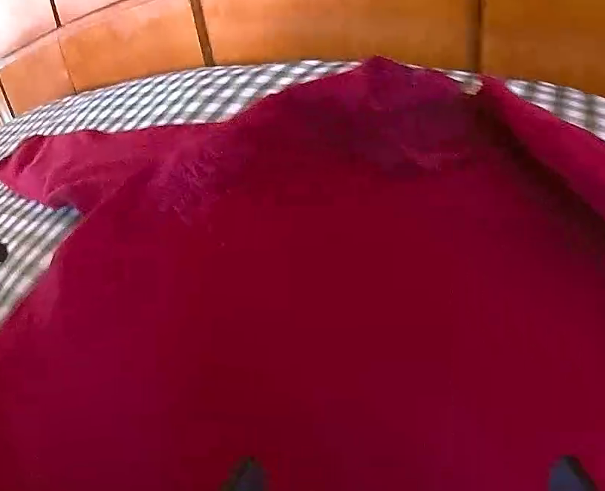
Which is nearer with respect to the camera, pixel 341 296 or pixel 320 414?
pixel 320 414

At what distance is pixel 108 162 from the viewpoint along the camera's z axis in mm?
394

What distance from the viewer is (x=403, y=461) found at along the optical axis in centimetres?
15.0

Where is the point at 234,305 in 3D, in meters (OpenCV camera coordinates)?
(-0.034, 0.029, 0.226)

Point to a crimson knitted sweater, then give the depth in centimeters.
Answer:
(376, 325), 19.9 centimeters

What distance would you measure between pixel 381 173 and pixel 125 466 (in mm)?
218

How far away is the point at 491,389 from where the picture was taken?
0.16 m

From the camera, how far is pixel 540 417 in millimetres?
150

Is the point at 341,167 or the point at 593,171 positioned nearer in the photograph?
the point at 593,171

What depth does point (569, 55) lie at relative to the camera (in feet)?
1.30

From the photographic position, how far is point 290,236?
0.26m

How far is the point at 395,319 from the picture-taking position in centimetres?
20.0

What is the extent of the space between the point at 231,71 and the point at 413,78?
30.0 cm

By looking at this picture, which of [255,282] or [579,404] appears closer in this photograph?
[579,404]

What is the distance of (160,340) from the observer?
22.1 cm

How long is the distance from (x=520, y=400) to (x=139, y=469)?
0.16m

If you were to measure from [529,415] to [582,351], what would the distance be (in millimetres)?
42

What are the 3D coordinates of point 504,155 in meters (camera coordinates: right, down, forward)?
(0.128, -0.064, 0.278)
